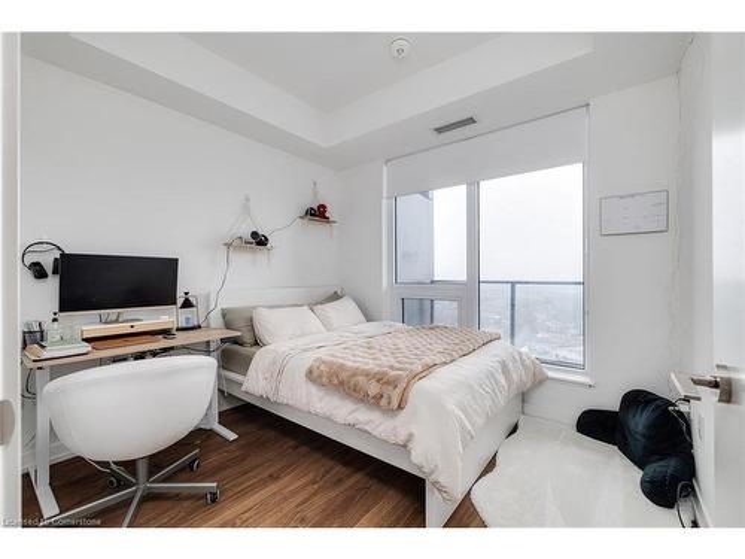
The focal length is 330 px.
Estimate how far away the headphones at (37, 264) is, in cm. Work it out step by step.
Edges: (21, 252), (65, 252)
True size ≈ 27.8 cm
Size in pixels = 65 - 21 = 44 px
Depth = focal length × true size / size in pixels = 330 × 27.8 / 44 = 208.5 cm
